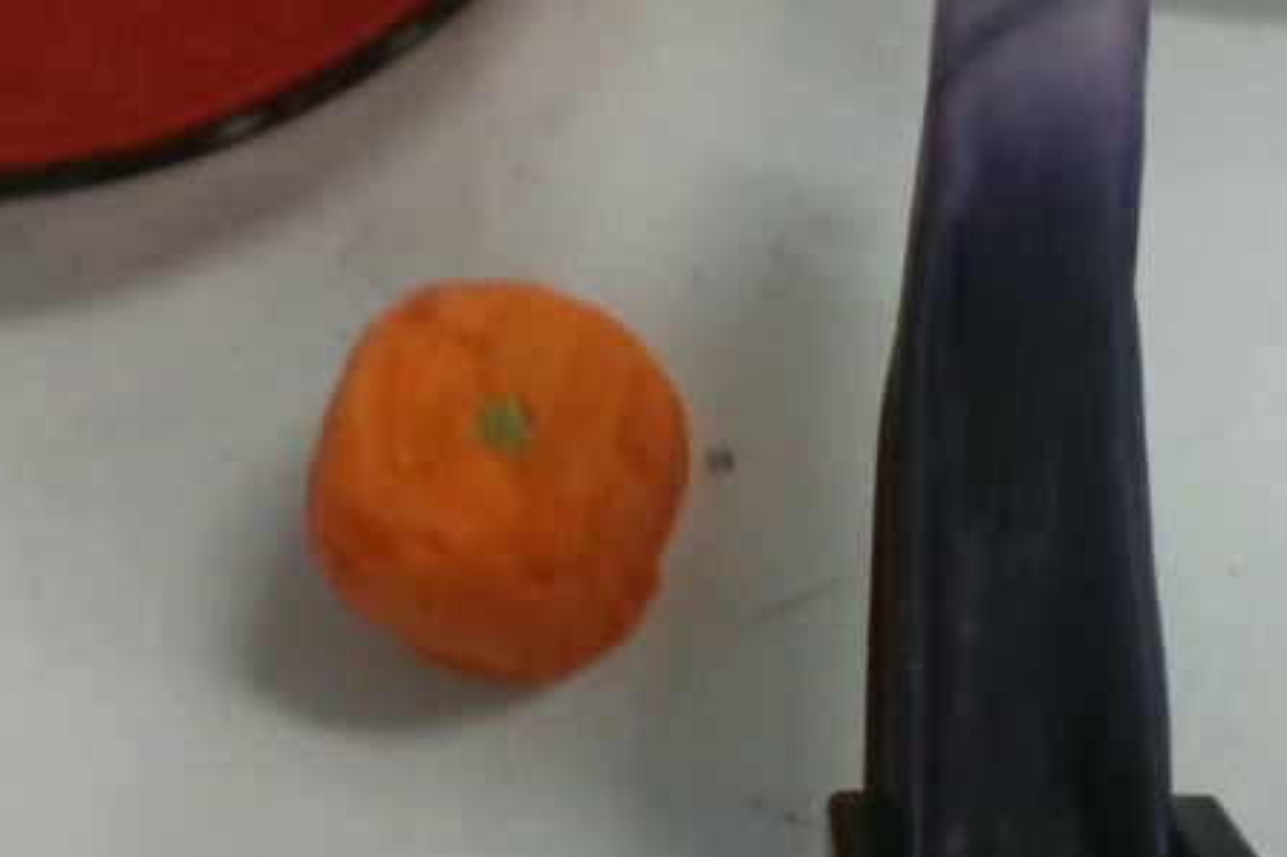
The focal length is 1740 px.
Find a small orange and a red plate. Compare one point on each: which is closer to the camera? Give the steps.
Small orange: pixel (500, 483), depth ≈ 25.2 cm
Red plate: pixel (108, 15), depth ≈ 31.5 cm
Compare the depths: 25.2 < 31.5
Answer: small orange
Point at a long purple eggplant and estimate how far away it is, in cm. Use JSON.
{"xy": [1028, 523], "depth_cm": 18.4}
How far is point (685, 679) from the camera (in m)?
0.293
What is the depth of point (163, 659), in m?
0.293
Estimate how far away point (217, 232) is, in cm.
31.0
